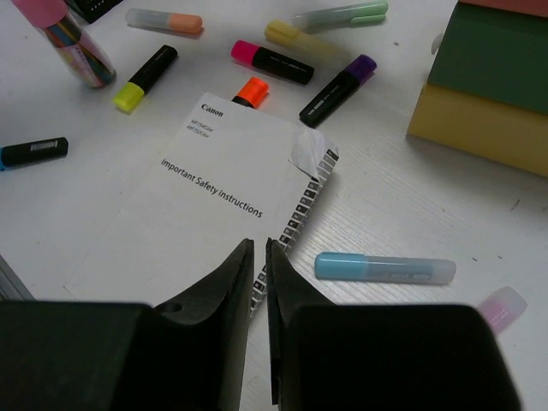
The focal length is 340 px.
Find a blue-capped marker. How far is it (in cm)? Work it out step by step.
Location: (331, 265)
Edges: (314, 265), (454, 271)
Size in the image = sqrt((454 - 314)**2 + (271 - 265)**2) = 140 px
Physical size ~ 11.8 cm
Depth = focal length * physical size / size in the image = 340 * 11.8 / 140 = 28.7 cm
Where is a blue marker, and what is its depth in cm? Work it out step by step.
Location: (21, 154)
Edges: (31, 142), (35, 162)
Size in the image = sqrt((35 - 31)**2 + (162 - 142)**2) = 20 px
Physical size ~ 2.5 cm
Depth = focal length * physical size / size in the image = 340 * 2.5 / 20 = 42.5 cm
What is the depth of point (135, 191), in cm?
35.8
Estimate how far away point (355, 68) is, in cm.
37.5
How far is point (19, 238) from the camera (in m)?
0.367
